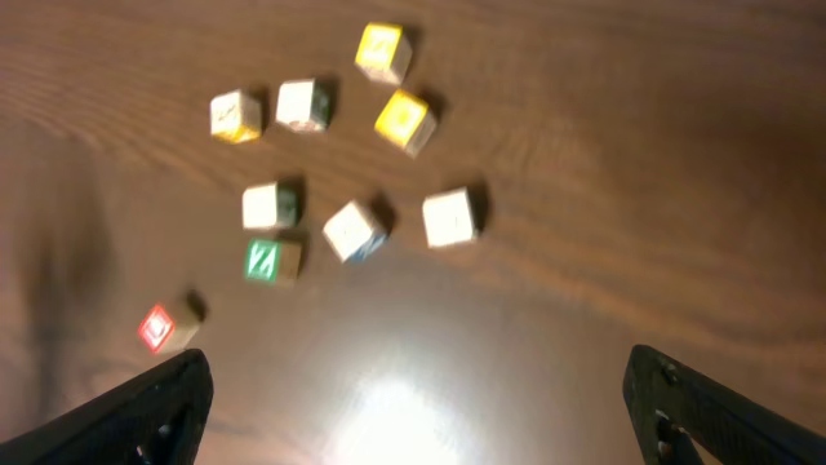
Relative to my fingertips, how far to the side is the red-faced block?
19.9 cm left

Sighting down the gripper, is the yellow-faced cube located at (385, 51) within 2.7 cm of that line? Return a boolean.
false

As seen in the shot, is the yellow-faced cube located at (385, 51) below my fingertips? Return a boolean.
false

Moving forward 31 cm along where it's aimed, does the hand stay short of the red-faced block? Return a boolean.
false

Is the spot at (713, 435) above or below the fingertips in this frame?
below

